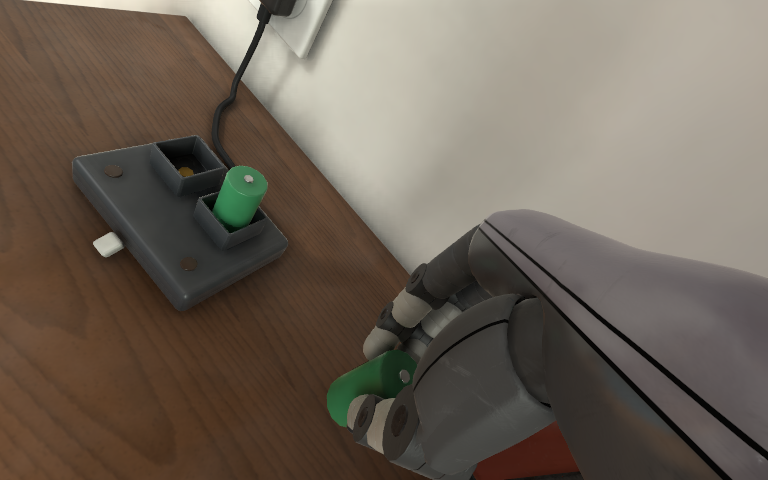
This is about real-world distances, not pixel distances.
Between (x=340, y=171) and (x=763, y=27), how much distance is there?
314 mm

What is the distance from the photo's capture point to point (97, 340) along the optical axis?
0.199 meters

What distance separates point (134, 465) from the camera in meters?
0.180

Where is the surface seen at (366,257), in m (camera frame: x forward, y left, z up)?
(0.353, 0.018, -0.018)

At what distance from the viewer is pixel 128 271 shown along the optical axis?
22.7cm

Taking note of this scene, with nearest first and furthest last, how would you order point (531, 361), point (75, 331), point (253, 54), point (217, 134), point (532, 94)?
point (531, 361), point (75, 331), point (532, 94), point (217, 134), point (253, 54)

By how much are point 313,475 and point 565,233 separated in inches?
8.76

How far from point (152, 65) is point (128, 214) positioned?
0.640ft

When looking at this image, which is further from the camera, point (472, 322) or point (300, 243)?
point (300, 243)

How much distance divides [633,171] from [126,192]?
338 mm

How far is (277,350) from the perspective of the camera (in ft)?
0.829

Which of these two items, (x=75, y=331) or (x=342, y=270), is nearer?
(x=75, y=331)

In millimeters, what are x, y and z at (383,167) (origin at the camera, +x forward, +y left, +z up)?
(345, 0, 71)

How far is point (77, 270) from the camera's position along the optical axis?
212 mm

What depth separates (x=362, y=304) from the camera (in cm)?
31.8

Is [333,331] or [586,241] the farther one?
[333,331]

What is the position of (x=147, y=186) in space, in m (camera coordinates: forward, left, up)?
(0.238, 0.161, 0.036)

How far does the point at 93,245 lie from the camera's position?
22.4cm

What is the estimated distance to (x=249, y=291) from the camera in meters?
0.265

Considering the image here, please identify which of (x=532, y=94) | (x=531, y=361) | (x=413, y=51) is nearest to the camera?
(x=531, y=361)

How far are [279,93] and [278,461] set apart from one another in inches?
13.36

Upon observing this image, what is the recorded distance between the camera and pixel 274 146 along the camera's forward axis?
0.365m

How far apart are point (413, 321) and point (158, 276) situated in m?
0.167
